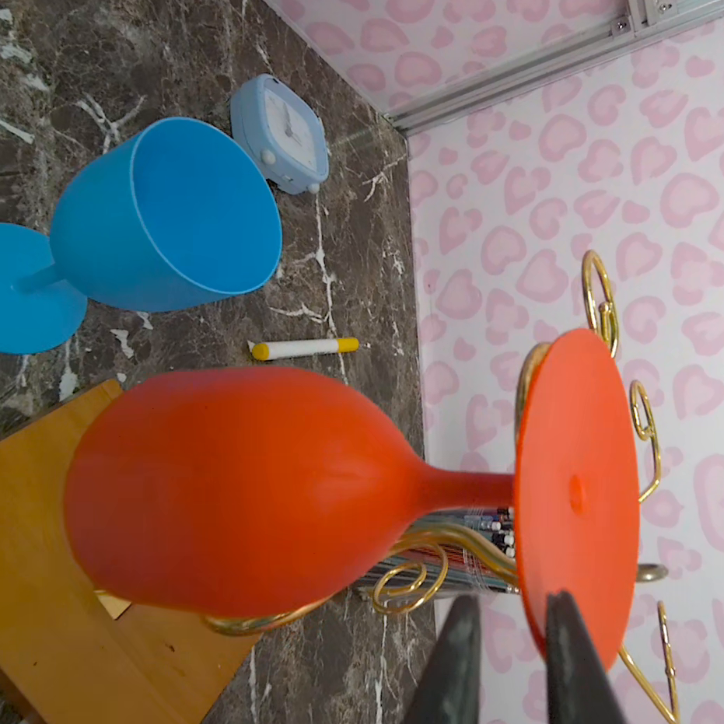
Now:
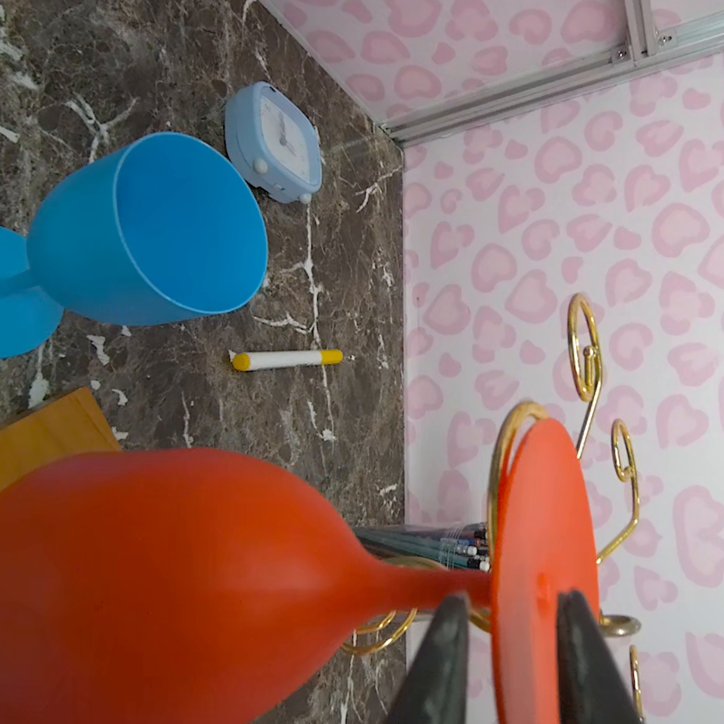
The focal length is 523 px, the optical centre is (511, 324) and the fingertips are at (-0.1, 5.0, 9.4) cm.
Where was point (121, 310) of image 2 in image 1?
[143, 292]
